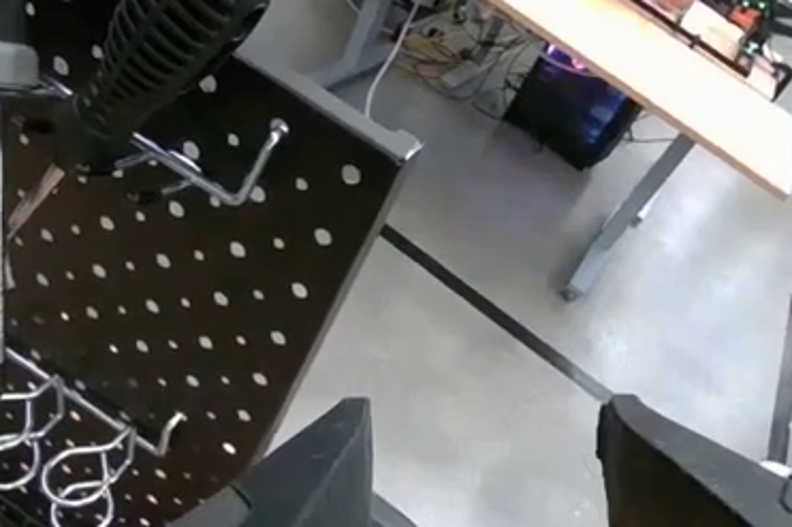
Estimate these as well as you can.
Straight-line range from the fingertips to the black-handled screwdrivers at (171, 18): 0.121 m.
